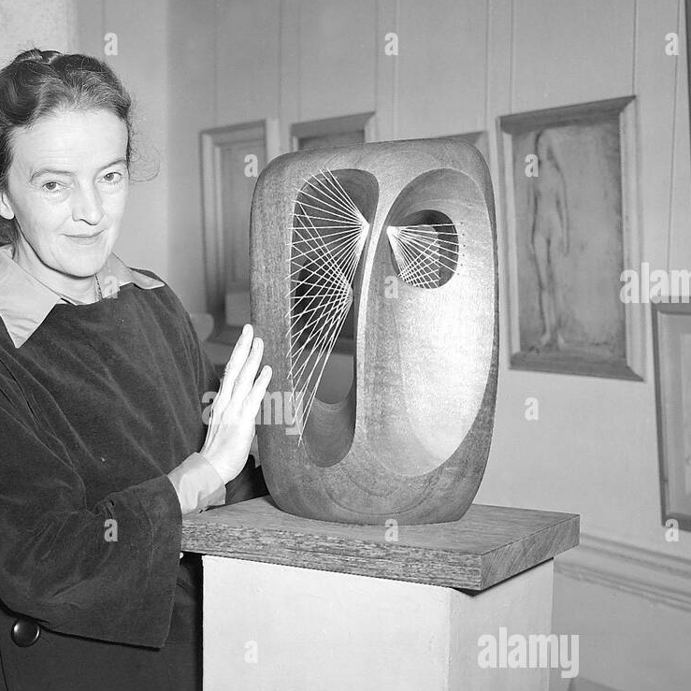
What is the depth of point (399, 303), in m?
1.219
